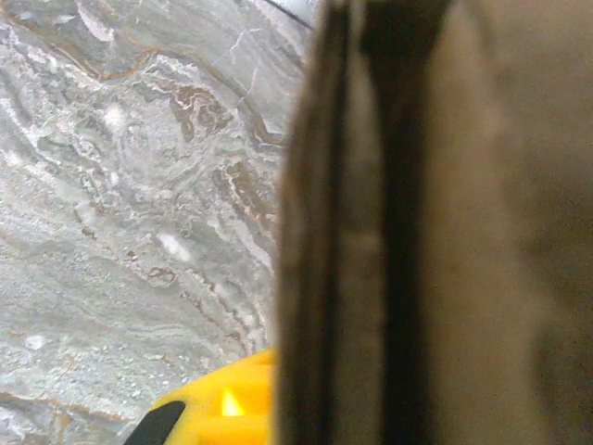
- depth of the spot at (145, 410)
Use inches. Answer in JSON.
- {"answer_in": 11.4}
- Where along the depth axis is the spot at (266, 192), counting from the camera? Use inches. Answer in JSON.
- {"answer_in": 13.8}
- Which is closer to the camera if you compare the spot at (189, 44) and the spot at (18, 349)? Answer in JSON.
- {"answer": "spot at (18, 349)"}
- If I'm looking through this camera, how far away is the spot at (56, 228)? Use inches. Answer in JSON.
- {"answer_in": 10.2}
